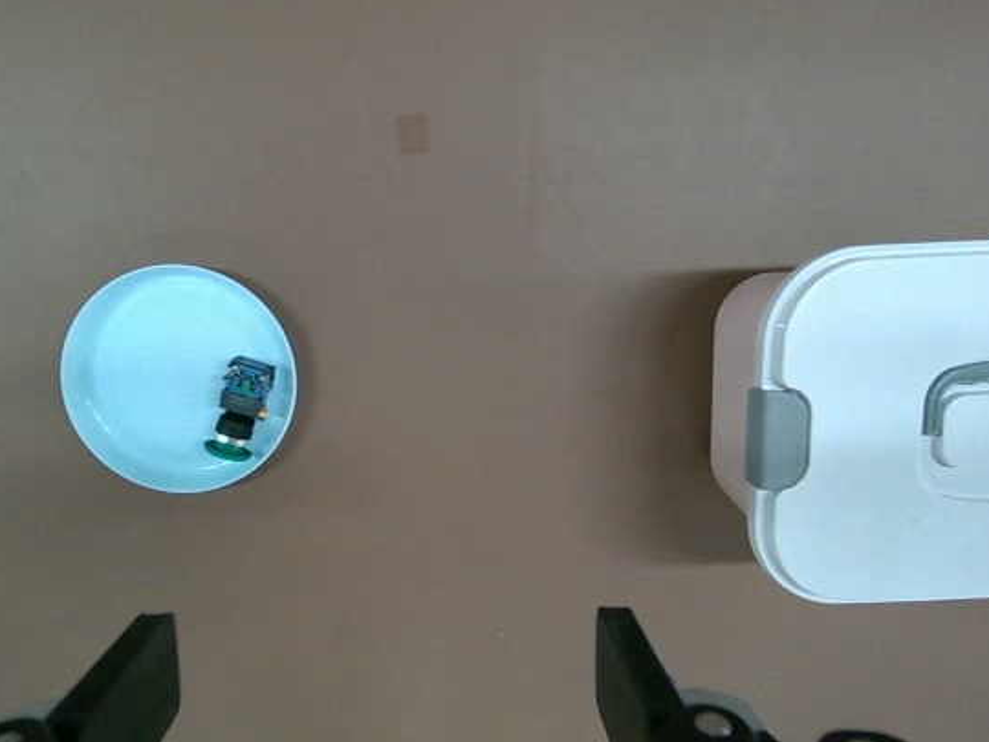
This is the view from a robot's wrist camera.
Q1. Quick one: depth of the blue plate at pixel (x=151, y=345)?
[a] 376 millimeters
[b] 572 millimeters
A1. b

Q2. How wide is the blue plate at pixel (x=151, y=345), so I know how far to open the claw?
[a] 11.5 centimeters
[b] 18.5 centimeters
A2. b

